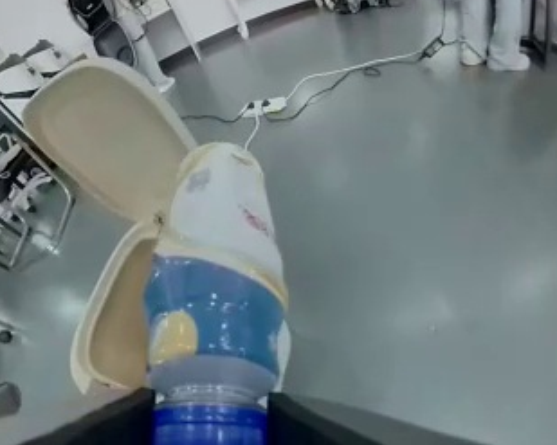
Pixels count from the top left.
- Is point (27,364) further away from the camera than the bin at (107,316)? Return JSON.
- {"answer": true}
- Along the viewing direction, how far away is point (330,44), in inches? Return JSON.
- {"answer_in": 73.7}
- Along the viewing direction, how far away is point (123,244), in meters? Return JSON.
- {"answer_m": 0.362}
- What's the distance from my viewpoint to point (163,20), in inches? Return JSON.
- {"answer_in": 104.0}
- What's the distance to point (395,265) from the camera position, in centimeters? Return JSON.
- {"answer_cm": 70.3}
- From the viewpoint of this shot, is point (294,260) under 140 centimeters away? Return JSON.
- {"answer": true}
